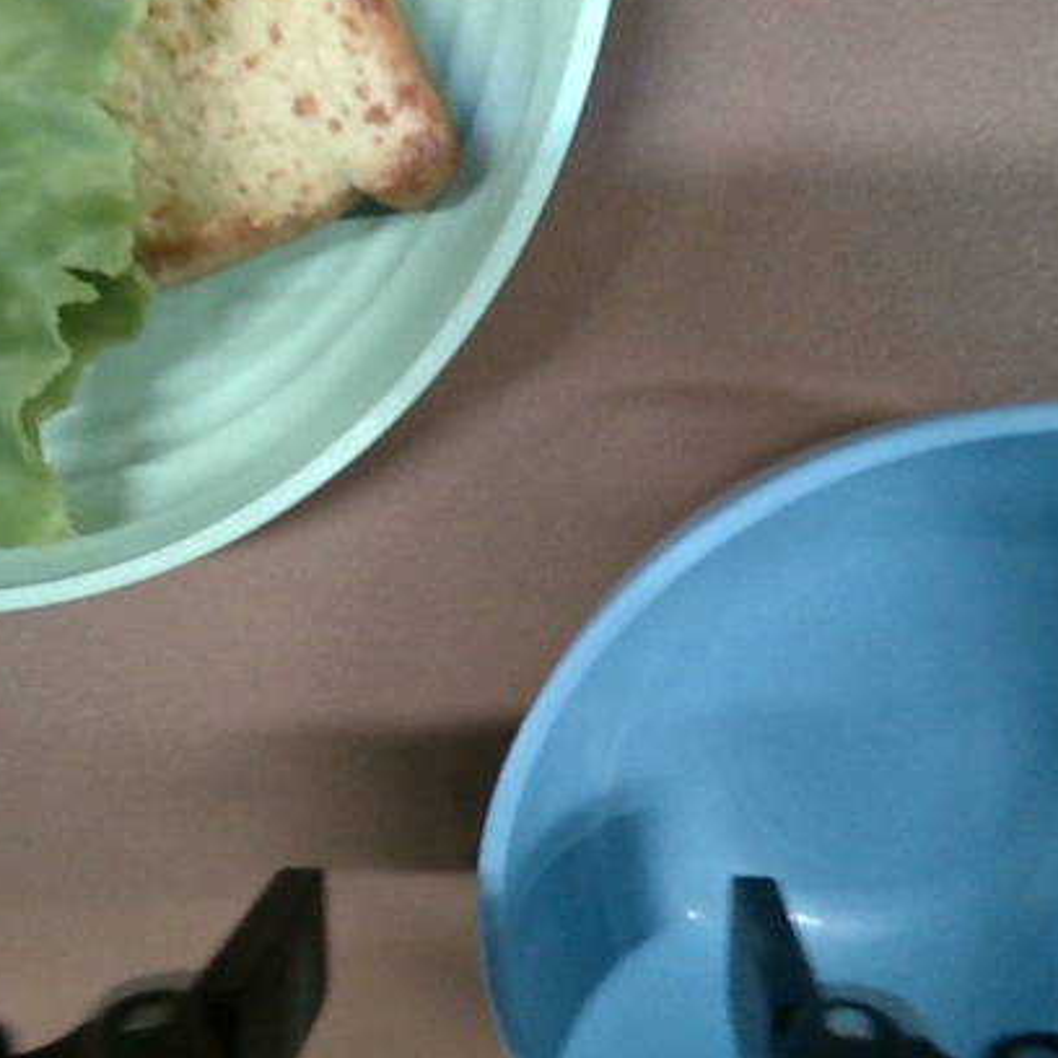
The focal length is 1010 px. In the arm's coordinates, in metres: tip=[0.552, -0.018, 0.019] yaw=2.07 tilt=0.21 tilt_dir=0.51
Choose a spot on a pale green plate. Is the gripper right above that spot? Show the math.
Pale green plate: pixel (270, 408)
Going straight down, the gripper lands at: (526, 953)
Gap right in the image: about -0.034 m
Gap up in the image: about 0.088 m
Image right, in the arm's axes = (cos(yaw), sin(yaw)) = (cos(2.07), sin(2.07)) = (-0.479, 0.878)
Image up, in the arm's axes = (-sin(yaw), cos(yaw)) = (-0.878, -0.479)
Move = gap right * image right + gap up * image up = -0.034 * (-0.479, 0.878) + 0.088 * (-0.878, -0.479) = (-0.061, -0.072) m
New position = tip + move = (0.552, -0.018) + (-0.061, -0.072) = (0.491, -0.090) m
Distance to move = sqrt((-0.061)^2 + (-0.072)^2) = 0.094 m
Lined up (within 0.02 m)? 0.094 >= 0.02, so no
